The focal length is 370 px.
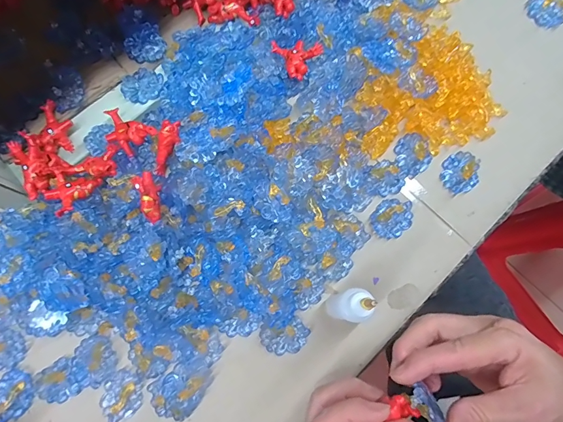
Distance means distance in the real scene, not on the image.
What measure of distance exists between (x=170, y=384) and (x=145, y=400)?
1.14 inches

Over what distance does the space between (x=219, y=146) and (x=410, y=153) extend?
0.167 meters

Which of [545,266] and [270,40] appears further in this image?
[545,266]

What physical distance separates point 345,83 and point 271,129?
81 mm

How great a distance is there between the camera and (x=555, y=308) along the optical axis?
0.973 m

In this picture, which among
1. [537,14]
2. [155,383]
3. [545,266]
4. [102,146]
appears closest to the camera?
[155,383]

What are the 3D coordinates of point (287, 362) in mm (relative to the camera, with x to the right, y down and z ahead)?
(4, 120, 296)

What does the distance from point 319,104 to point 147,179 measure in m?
0.157

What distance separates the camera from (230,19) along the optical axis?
1.153 ft

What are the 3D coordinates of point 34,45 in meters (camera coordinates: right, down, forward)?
(-0.230, -0.154, 0.347)

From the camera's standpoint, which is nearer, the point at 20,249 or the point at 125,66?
the point at 20,249

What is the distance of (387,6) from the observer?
0.369 metres

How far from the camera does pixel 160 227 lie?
0.294 m

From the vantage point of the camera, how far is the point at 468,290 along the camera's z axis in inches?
16.81

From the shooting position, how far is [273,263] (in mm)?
295

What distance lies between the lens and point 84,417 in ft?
0.947

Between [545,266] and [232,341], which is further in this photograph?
[545,266]

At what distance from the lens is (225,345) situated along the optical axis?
0.982ft

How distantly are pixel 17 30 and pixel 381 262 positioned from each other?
397mm

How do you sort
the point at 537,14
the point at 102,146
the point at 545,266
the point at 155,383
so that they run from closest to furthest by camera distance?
1. the point at 155,383
2. the point at 102,146
3. the point at 537,14
4. the point at 545,266

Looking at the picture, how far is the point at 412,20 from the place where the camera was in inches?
13.88

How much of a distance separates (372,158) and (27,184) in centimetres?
29.1

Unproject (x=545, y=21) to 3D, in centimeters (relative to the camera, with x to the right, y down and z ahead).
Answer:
(25.7, -18.5, 36.4)
